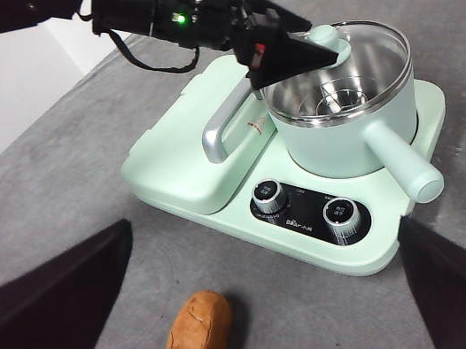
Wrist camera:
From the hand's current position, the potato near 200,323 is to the left.
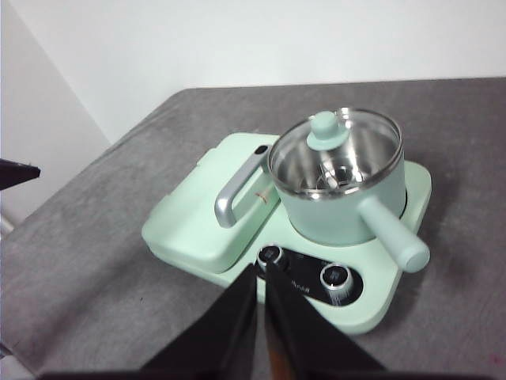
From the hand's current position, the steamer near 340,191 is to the right.
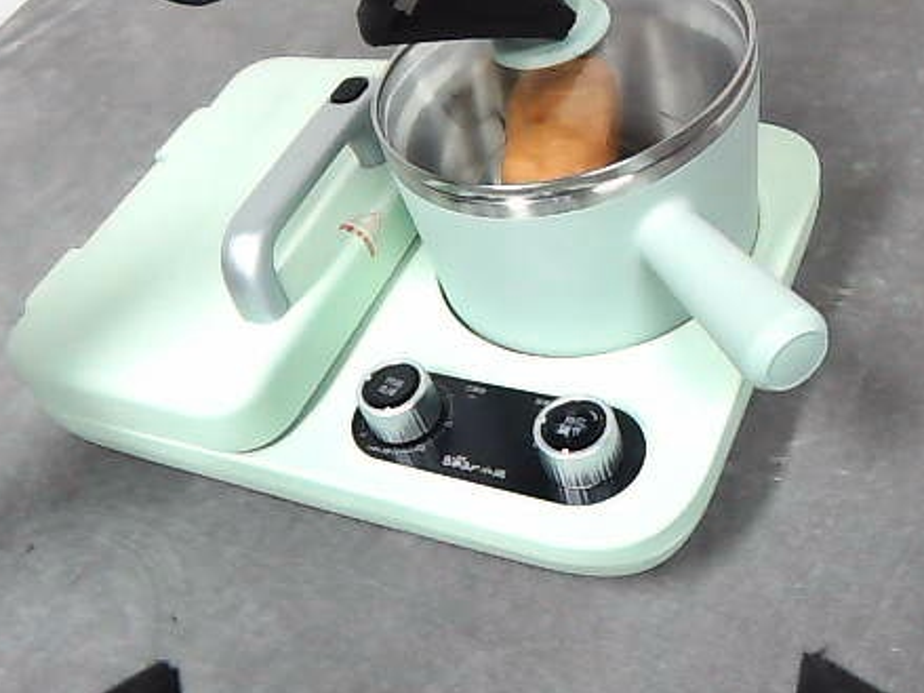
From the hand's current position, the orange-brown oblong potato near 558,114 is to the right.
